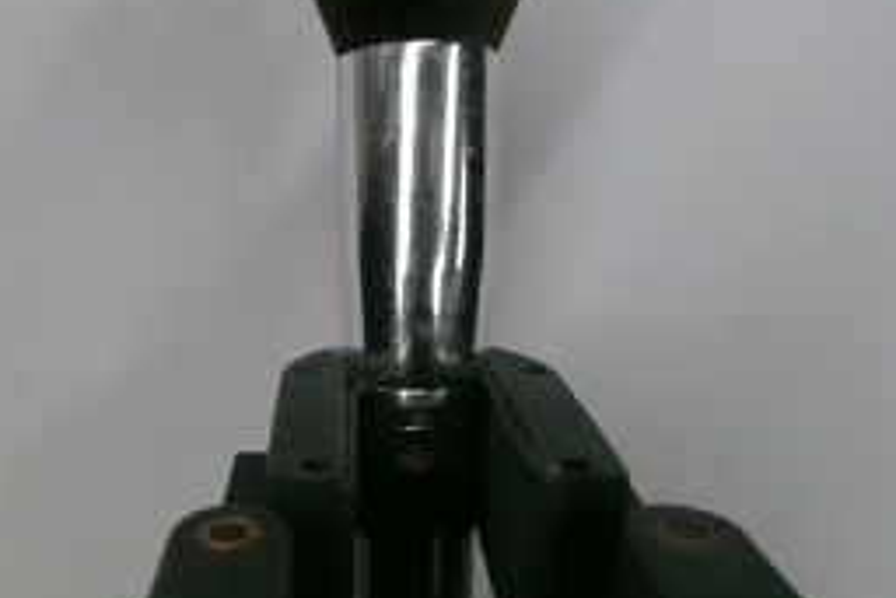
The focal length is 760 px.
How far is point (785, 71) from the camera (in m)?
0.139
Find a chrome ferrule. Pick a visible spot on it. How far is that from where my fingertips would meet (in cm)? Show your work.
Where the fingertips would meet: pixel (401, 421), depth ≈ 11.4 cm
Chrome ferrule: pixel (414, 82), depth ≈ 7.4 cm
Ahead = object depth - fingertip depth = 7.4 - 11.4 = -4.0 cm
Right of the fingertips ≈ -0.2 cm
Down from the fingertips ≈ -3.6 cm
Total distance = √(ahead² + right² + down²) = √((-4.0)² + (-0.2)² + (-3.6)²) = 5.4 cm
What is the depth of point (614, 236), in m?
0.139
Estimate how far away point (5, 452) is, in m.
0.143
